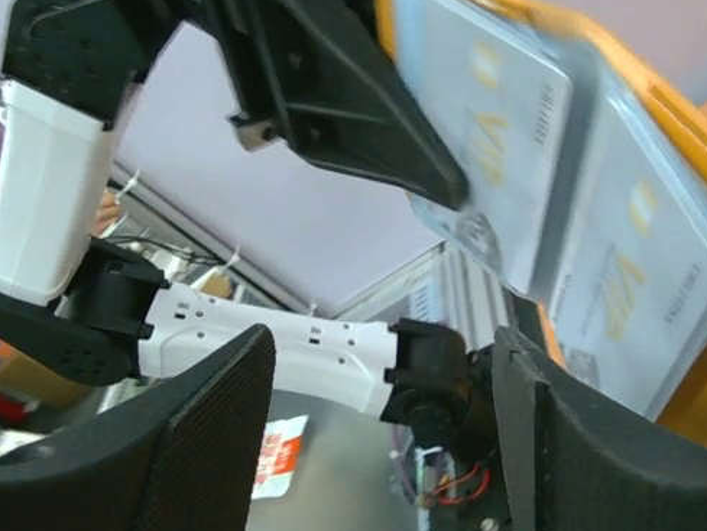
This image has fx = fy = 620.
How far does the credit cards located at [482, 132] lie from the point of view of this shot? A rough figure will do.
Around 18 cm
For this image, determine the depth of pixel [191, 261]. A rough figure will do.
Around 83 cm
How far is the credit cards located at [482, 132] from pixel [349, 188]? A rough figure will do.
Around 61 cm
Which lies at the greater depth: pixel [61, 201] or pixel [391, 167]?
Pixel [61, 201]
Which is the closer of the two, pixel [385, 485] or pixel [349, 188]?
Pixel [385, 485]
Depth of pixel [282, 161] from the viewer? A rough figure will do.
Around 76 cm
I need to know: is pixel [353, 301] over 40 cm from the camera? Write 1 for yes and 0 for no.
1
